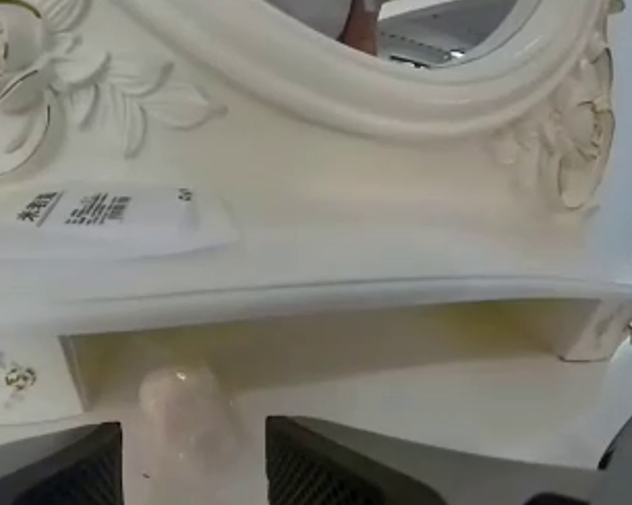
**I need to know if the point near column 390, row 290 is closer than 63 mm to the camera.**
No

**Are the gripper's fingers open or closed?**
They are open, with a gap between them.

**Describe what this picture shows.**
A gripper with two dark, textured fingers is in front of a cream-coloured dressing table with carved flowers and a mirror, with a white package on its upper ledge and a pale, clear-looking object on the surface below.

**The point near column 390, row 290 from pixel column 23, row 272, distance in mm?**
They're about 146 mm apart.

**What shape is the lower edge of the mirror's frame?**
It is curved, like part of an oval.

